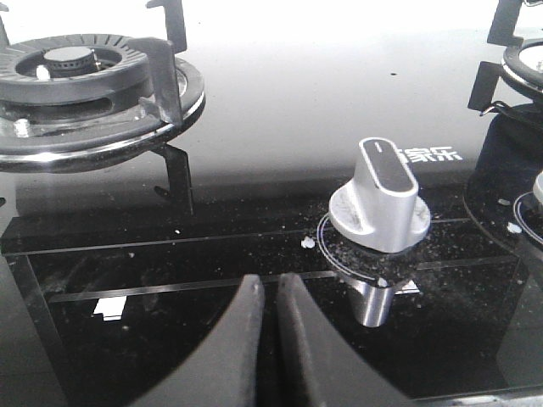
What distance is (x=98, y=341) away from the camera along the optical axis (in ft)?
0.479

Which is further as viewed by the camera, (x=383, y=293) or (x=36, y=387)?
(x=383, y=293)

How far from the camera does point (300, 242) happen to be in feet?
0.612

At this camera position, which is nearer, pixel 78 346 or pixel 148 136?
pixel 78 346

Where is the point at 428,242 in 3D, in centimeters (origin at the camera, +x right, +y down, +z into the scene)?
(6.9, 2.5, 18.6)

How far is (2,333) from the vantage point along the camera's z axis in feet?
0.489

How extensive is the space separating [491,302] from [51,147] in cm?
23.1

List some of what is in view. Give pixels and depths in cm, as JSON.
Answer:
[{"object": "silver knob", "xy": [380, 201], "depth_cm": 15.7}]

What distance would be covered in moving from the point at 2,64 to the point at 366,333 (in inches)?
11.31

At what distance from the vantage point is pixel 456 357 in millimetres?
140

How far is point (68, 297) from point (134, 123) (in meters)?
0.126

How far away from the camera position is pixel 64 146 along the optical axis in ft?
0.783

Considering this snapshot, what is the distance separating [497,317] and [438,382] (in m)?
0.039

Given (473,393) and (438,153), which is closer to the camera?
(473,393)

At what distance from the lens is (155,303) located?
16.0cm

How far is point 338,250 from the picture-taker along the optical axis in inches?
7.14

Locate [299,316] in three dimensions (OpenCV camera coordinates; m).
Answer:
(0.005, 0.026, 0.083)

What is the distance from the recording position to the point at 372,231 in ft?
0.541
